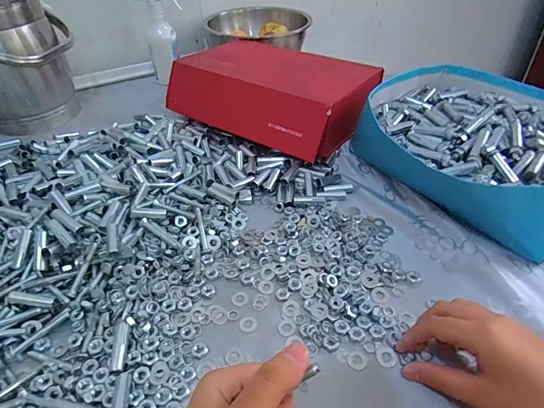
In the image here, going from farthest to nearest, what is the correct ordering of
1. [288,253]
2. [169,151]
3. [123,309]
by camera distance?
[169,151], [288,253], [123,309]

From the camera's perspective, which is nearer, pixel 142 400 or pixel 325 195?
pixel 142 400

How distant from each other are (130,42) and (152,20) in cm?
13.1

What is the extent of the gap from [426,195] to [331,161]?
0.480 ft

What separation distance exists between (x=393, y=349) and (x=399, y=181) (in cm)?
24.2

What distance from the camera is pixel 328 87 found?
0.518 meters

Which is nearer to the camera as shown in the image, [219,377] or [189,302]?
[219,377]

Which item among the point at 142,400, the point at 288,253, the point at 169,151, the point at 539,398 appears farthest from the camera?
the point at 169,151

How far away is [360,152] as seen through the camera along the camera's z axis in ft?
1.739

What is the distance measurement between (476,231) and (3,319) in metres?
0.494

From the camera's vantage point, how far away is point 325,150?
19.98 inches

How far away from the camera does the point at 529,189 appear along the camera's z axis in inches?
13.34

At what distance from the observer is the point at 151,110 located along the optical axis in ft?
2.208

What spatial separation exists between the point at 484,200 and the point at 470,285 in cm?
8.8

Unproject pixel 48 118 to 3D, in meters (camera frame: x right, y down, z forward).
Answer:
(-0.392, -0.150, 0.637)

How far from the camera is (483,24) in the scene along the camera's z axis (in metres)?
1.658

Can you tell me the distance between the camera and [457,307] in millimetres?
287

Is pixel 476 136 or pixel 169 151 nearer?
pixel 476 136

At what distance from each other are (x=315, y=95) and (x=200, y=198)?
0.211 meters

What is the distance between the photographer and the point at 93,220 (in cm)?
39.3

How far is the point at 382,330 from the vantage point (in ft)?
1.068

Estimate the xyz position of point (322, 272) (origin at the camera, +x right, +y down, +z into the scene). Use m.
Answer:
(0.052, 0.070, 0.369)

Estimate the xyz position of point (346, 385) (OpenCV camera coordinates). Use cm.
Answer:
(6.0, 14.7, 29.4)
